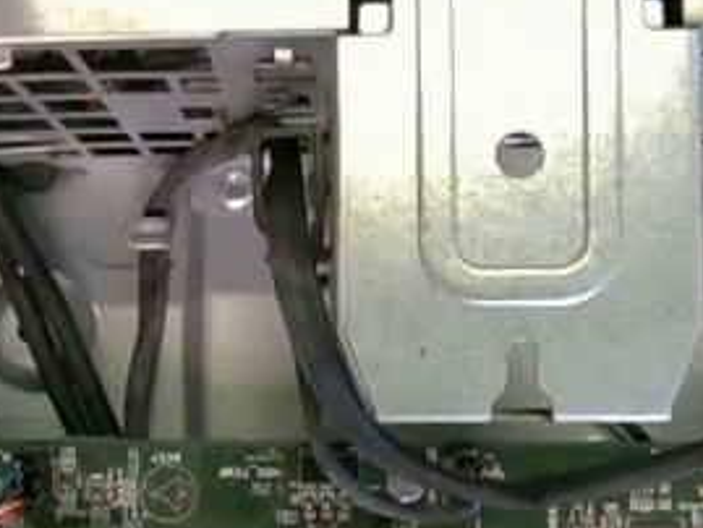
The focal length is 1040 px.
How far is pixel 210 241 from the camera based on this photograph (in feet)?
0.776

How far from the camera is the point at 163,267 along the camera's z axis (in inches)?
9.27

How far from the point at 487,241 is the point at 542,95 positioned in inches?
0.82

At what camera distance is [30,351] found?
228 mm

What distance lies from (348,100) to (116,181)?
0.110 meters

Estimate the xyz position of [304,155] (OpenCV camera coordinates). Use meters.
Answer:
(-0.008, -0.017, 0.165)

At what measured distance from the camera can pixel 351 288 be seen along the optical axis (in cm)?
14.1

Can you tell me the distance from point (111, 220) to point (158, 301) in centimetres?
2.3

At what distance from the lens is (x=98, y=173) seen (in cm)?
23.9

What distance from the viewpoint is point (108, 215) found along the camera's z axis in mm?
239

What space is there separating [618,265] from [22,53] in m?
0.089

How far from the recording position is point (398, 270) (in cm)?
14.1

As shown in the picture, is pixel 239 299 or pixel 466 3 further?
pixel 239 299

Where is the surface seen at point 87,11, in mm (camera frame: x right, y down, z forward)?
(-37, -35, 145)

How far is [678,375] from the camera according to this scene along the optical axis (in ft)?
0.465

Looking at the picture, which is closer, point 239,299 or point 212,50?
point 212,50

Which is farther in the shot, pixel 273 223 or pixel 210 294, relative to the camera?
pixel 210 294

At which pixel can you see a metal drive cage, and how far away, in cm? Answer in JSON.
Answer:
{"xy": [521, 108], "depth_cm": 14.4}
